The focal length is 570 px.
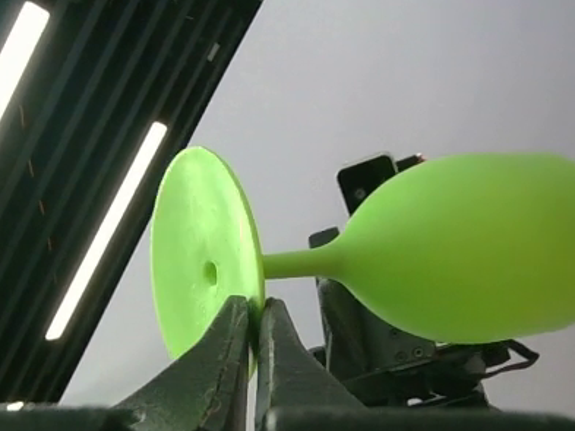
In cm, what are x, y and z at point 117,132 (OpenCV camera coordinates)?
(-74.7, -36.6, 251.6)

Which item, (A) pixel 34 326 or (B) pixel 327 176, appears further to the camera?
(A) pixel 34 326

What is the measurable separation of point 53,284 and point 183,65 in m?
1.185

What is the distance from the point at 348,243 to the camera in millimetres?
164

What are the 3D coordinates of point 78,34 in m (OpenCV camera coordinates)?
(-0.749, -0.648, 2.049)

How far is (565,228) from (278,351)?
0.088m

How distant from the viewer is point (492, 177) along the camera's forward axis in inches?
6.22

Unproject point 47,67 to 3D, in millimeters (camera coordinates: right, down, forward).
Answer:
(-852, -524, 2027)

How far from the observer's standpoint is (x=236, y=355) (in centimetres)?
10.3

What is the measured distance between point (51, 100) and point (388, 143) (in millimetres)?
1687

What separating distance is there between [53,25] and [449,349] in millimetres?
2016

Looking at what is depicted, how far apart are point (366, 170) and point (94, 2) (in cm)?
195.0

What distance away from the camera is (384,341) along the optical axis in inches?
12.15

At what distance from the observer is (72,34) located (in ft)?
6.711

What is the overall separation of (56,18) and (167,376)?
6.965 ft

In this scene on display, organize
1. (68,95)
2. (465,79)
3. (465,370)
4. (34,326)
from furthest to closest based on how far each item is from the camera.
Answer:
(34,326) → (68,95) → (465,79) → (465,370)

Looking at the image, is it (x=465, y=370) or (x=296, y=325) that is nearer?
(x=465, y=370)

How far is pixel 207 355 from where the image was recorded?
0.335ft

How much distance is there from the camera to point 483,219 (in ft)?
0.497

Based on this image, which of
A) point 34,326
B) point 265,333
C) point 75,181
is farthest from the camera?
point 34,326

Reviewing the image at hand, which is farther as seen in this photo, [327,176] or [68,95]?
[68,95]

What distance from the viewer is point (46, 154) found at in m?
2.204

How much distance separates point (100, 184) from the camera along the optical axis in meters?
2.578
